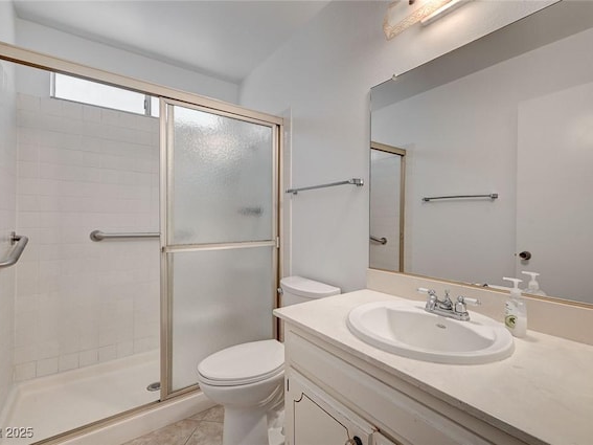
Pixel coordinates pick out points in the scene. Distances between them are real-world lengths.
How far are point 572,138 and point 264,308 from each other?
186cm

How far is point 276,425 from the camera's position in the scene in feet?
5.39

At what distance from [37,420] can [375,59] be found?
2.69m

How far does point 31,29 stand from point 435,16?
2.47m

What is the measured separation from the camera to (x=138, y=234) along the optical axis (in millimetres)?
2369

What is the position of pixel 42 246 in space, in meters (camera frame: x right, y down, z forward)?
(-1.75, 0.17, 2.07)

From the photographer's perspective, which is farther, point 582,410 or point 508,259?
point 508,259

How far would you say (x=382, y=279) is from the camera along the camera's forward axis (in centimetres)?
137

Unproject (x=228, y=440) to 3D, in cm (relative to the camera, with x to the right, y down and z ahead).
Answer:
(-32, 104, 139)

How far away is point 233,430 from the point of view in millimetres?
1389

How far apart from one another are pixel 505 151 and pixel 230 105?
157cm

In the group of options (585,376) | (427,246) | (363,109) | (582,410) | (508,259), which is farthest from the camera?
(363,109)

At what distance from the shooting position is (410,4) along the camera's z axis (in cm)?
118

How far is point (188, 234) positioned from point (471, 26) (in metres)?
1.69

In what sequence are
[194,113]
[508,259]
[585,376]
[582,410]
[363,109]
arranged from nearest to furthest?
[582,410] → [585,376] → [508,259] → [363,109] → [194,113]

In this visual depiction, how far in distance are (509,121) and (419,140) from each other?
1.15ft

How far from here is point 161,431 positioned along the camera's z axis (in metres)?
1.65

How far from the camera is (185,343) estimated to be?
176cm

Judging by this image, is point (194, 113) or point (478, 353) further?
point (194, 113)

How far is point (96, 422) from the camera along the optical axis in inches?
62.1

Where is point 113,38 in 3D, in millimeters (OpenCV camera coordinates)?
(-1300, -1315, 2119)

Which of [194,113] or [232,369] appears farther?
[194,113]

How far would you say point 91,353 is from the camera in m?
2.23
